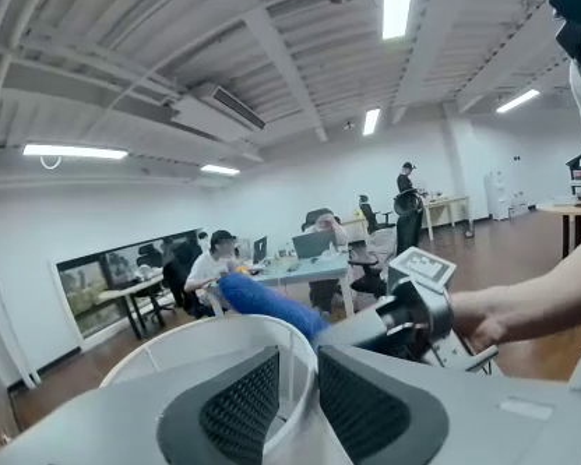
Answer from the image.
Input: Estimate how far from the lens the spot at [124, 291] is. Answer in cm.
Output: Along the camera's viewing axis, the spot at [124, 291] is 230.3 cm out.
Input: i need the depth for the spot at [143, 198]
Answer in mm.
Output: Looking through the camera, the spot at [143, 198] is about 3850 mm away.
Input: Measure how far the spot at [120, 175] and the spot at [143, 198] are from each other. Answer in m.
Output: Going straight from the spot at [120, 175] to the spot at [143, 198] covers 1.066 m.
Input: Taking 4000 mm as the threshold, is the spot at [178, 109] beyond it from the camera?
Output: No
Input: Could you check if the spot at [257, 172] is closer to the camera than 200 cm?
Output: No
